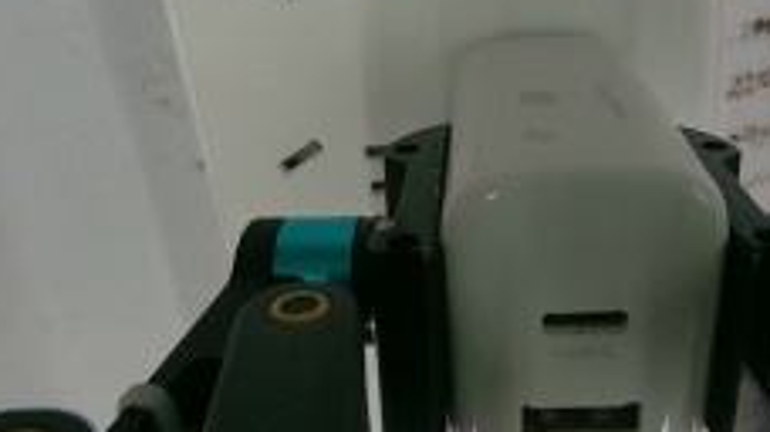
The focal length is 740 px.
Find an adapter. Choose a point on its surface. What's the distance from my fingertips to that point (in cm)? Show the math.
Where the fingertips would meet: pixel (536, 187), depth ≈ 11.2 cm
Adapter: pixel (585, 217), depth ≈ 7.2 cm
Forward = object depth - fingertip depth = 7.2 - 11.2 = -4.0 cm
Right of the fingertips ≈ 0.2 cm
Down from the fingertips ≈ 0.1 cm
Straight-line distance = sqrt(forward^2 + right^2 + down^2) = sqrt((-4.0)^2 + 0.2^2 + 0.1^2) = 4.0 cm
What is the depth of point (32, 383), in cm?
17.0
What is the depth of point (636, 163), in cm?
7.1
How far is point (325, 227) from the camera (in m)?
0.09
